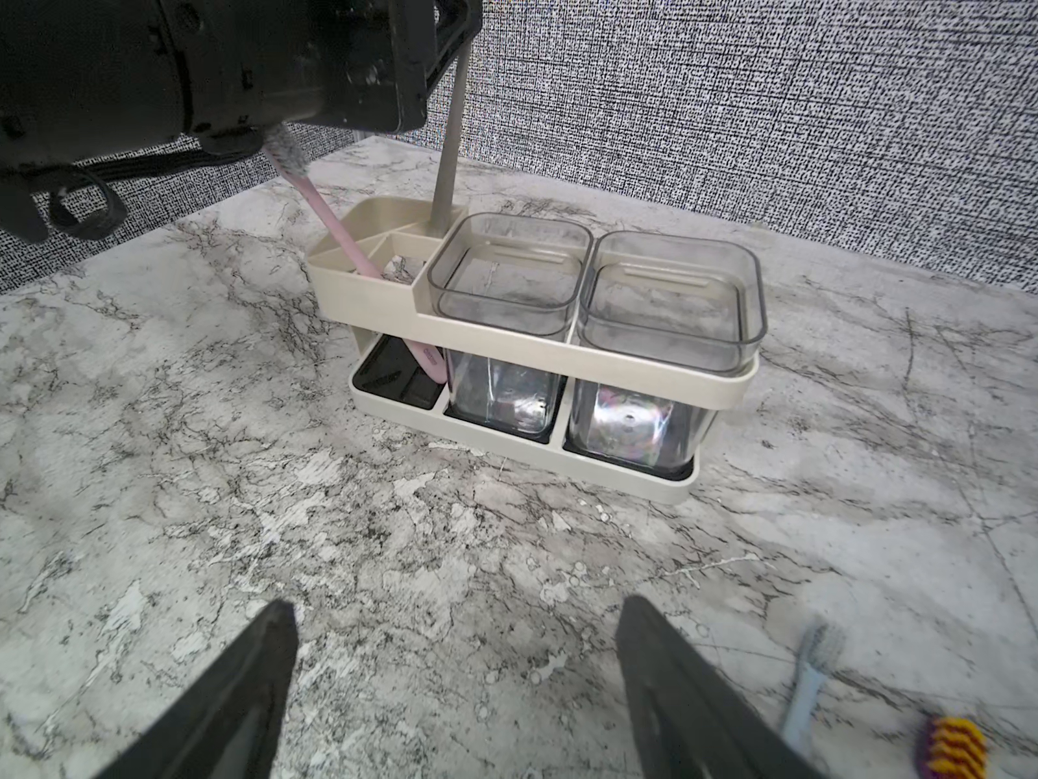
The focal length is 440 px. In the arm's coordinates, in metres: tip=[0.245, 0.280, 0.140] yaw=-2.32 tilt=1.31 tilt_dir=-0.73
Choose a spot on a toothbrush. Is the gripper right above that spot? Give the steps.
Toothbrush: at (826, 639)
Spot straight below the gripper: (479, 759)
Offset right in the picture: about 0.156 m
Offset up in the picture: about 0.038 m
Picture right, in the arm's axes = (cos(yaw), sin(yaw)) = (cos(-2.32), sin(-2.32)) = (-0.681, -0.732)
Picture up, in the arm's axes = (-sin(yaw), cos(yaw)) = (0.732, -0.681)
Move = offset right * picture right + offset up * picture up = 0.156 * (-0.681, -0.732) + 0.038 * (0.732, -0.681) = (-0.078, -0.140) m
Goal = tip + move = (0.245, 0.280) + (-0.078, -0.140) = (0.167, 0.140) m
Length of the move = sqrt((-0.078)^2 + (-0.140)^2) = 0.160 m
Lined up (within 0.02 m)? 0.160 >= 0.02, so no
